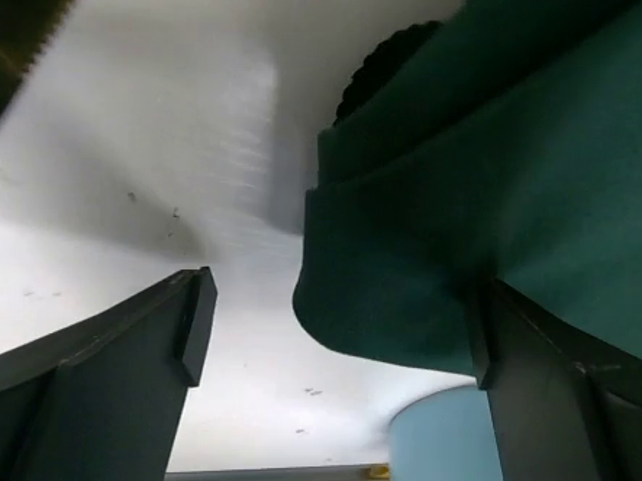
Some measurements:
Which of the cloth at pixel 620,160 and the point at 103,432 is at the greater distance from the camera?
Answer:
Out of the cloth at pixel 620,160 and the point at 103,432, the one further from the camera is the cloth at pixel 620,160.
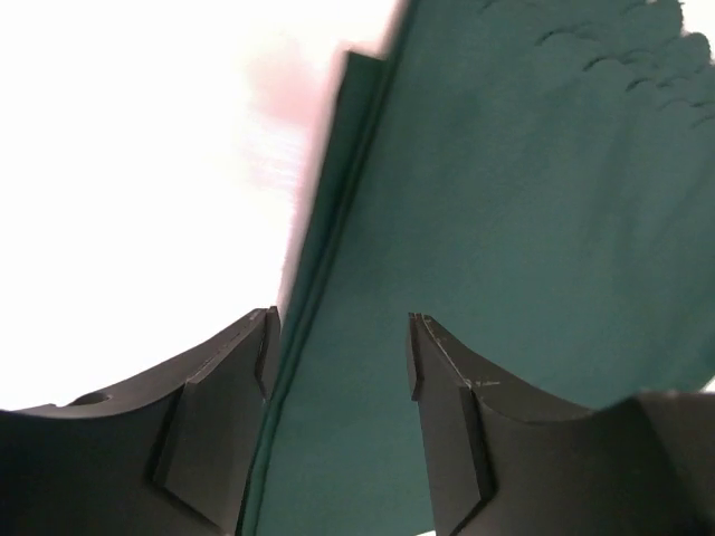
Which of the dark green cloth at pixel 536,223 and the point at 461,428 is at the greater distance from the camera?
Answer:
Out of the dark green cloth at pixel 536,223 and the point at 461,428, the one further from the camera is the dark green cloth at pixel 536,223.
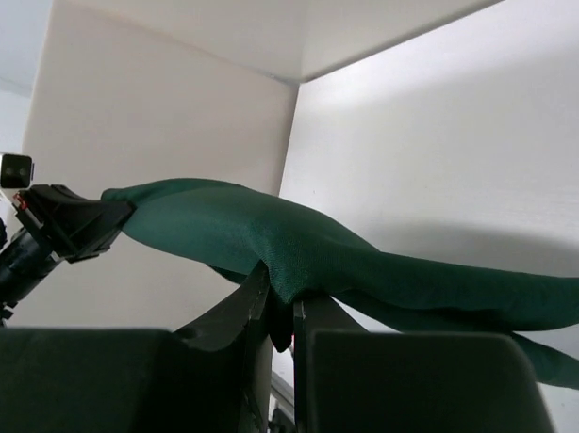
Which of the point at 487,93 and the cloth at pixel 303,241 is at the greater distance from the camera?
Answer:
Out of the point at 487,93 and the cloth at pixel 303,241, the one further from the camera is the point at 487,93.
